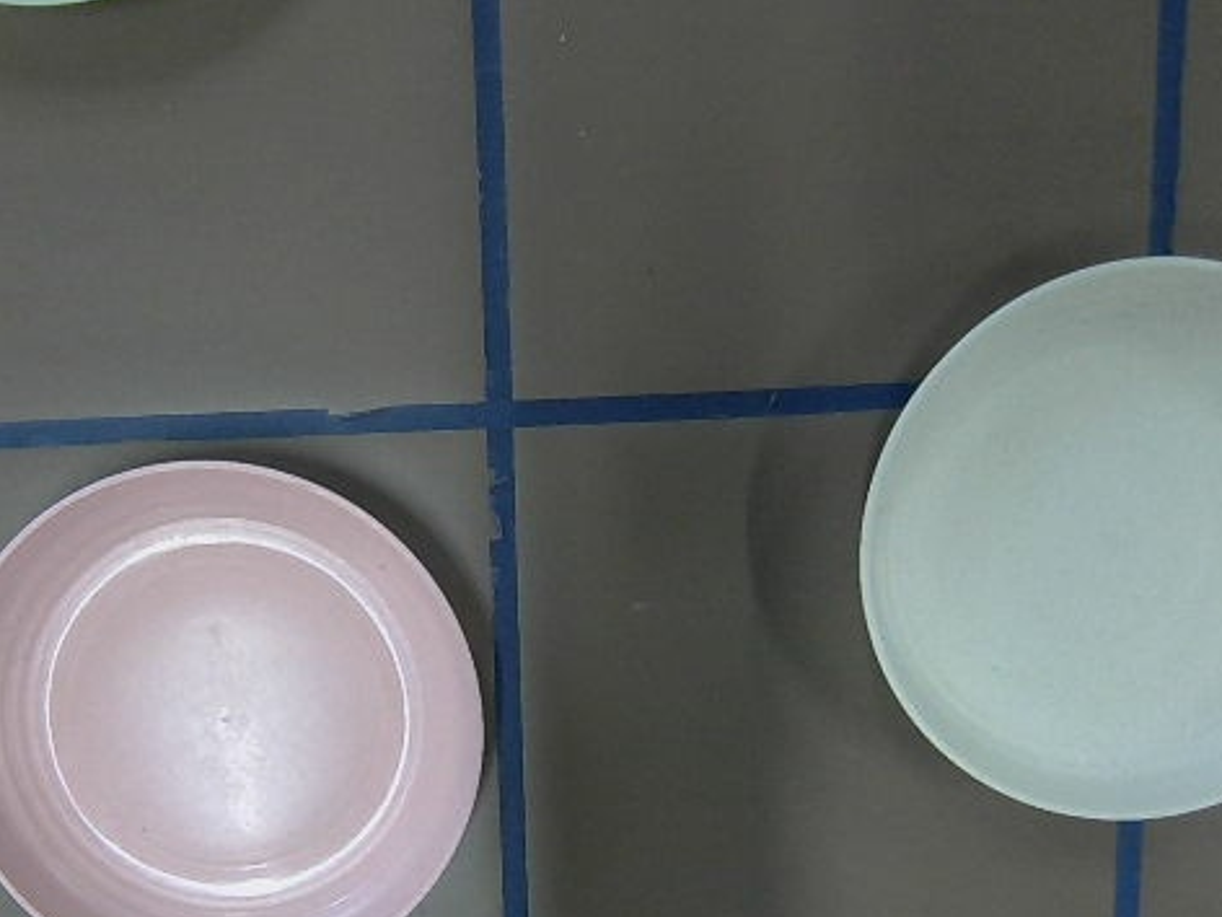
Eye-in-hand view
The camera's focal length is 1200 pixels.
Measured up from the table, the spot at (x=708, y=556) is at 0.0 centimeters.
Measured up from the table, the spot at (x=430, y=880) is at 1.8 centimeters.
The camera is 46.3 centimeters above the table.
